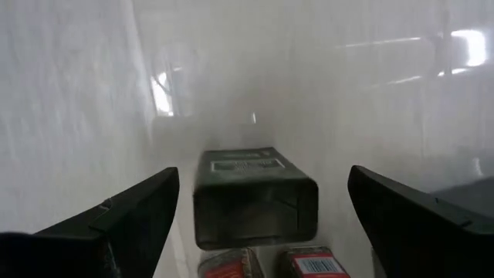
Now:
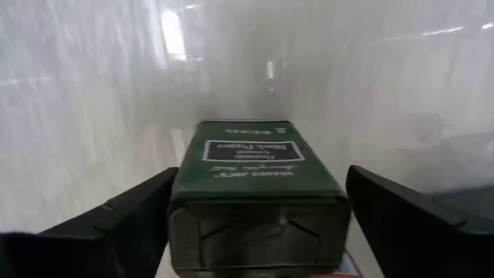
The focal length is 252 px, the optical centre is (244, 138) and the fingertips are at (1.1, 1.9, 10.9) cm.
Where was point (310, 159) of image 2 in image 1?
[289, 167]
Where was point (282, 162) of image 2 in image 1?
[269, 169]
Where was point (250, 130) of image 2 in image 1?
[243, 154]
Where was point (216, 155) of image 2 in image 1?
[220, 168]
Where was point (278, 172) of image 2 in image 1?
[266, 173]
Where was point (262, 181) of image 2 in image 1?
[255, 177]
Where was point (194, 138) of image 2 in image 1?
[202, 161]
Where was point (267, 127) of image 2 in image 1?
[255, 152]
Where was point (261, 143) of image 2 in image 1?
[252, 160]
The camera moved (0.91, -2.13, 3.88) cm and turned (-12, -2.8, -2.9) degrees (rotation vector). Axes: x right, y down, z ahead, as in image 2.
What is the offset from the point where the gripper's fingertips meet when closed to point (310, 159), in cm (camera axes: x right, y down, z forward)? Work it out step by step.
In image 1: (289, 167)
Lens distortion: small
With the camera's turn undone = (289, 167) rotated by (12, 2.8, 2.9) degrees = (302, 117)
Shift in y = 117 - 159 = -42 px
Pixels from centre = 117 - 138 = -21 px
Depth = (focal length × move down - pixels from centre × move ahead) / shift = (252 × (-2.13) - (-21) × 3.88) / (-42) = (-536.76 - (-81.48)) / (-42) = -455.28 / (-42) = 10.8 cm
Right of the camera = (x - centre x) × depth / focal length = (310 - 244) × 10.8 / 252 = 2.8 cm
Down from the camera = (y - centre y) × depth / focal length = (159 - 138) × 10.8 / 252 = 0.9 cm
Offset = (right, down, depth) - fingertips = (2.8, 0.9, 10.8) - (1.1, 1.9, 10.9) = (1.7, -1.0, -0.1) cm
Between the fingers? yes
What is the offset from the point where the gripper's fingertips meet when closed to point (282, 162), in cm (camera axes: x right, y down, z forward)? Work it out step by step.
In image 1: (269, 169)
Lens distortion: small
With the camera's turn undone = (269, 169) rotated by (12, 2.8, 2.9) degrees = (281, 118)
Shift in y = 118 - 162 = -44 px
Pixels from centre = 118 - 138 = -20 px
Depth = (focal length × move down - pixels from centre × move ahead) / shift = (252 × (-2.13) - (-20) × 3.88) / (-44) = (-536.76 - (-77.6)) / (-44) = -459.16 / (-44) = 10.4 cm
Right of the camera = (x - centre x) × depth / focal length = (282 - 244) × 10.4 / 252 = 1.6 cm
Down from the camera = (y - centre y) × depth / focal length = (162 - 138) × 10.4 / 252 = 1.0 cm
Offset = (right, down, depth) - fingertips = (1.6, 1.0, 10.4) - (1.1, 1.9, 10.9) = (0.5, -0.9, -0.5) cm
Between the fingers? yes
